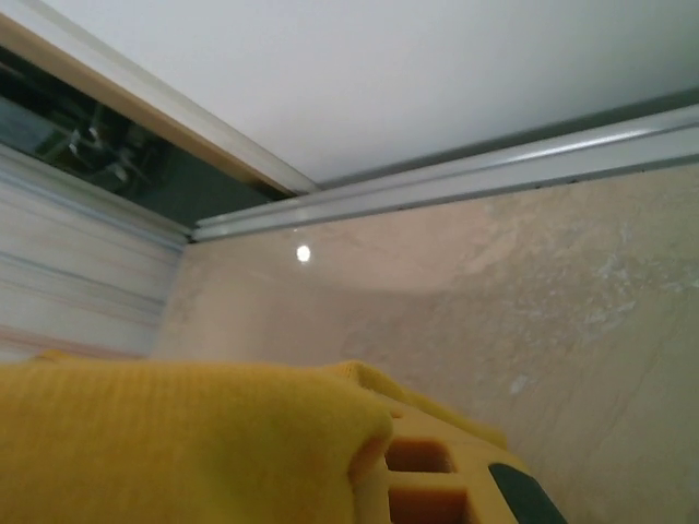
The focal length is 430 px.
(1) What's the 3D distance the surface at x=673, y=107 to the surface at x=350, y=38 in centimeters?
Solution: 27.8 cm
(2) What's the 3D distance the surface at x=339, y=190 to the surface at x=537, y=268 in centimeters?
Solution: 28.5 cm
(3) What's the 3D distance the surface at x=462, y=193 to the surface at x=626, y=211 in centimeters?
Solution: 13.8 cm
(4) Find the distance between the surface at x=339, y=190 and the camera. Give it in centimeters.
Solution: 54.4 cm
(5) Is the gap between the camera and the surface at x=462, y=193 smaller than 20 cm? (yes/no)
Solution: No
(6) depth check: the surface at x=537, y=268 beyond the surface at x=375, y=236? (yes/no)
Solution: No
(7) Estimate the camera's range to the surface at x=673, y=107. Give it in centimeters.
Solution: 35.6 cm
